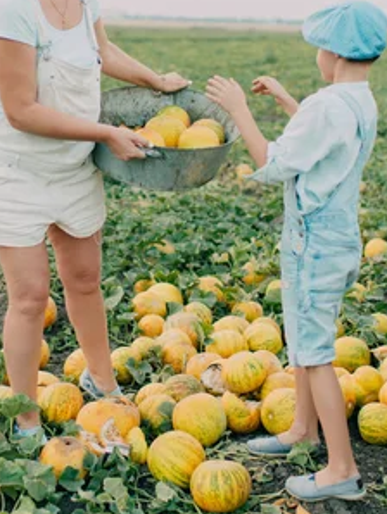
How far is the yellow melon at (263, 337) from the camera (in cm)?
444.1
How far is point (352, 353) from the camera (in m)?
4.254
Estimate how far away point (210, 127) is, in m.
3.838
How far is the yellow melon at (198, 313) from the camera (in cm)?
480.1
